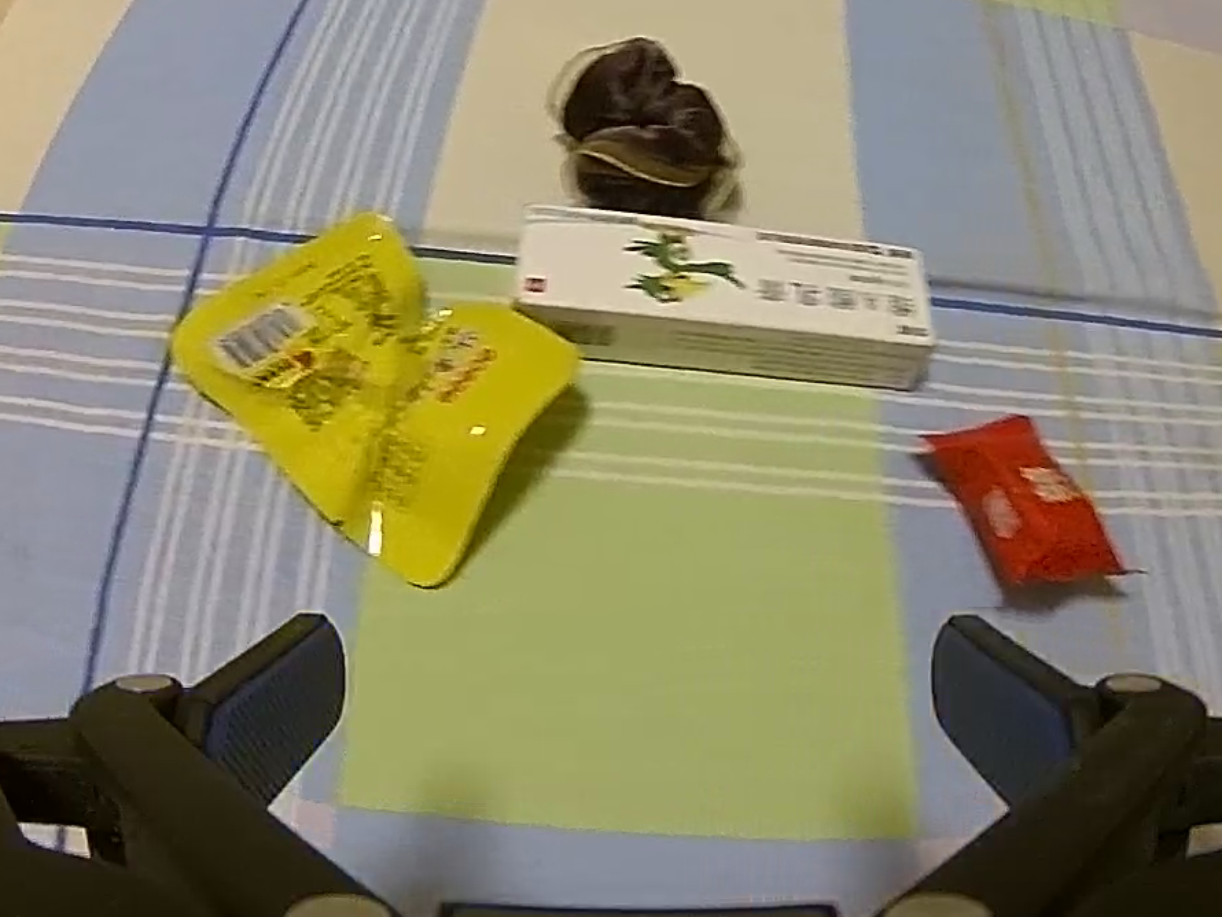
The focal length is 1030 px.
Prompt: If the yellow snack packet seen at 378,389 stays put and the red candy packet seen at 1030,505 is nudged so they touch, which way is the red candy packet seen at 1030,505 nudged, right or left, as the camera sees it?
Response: Left

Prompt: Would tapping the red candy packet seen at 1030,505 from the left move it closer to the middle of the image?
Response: No

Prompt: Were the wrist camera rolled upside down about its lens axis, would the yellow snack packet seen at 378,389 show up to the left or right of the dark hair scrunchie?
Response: Right

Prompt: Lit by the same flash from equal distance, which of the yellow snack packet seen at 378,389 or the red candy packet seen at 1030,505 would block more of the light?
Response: The yellow snack packet

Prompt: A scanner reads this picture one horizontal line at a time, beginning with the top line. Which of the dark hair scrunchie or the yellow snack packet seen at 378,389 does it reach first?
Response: The dark hair scrunchie

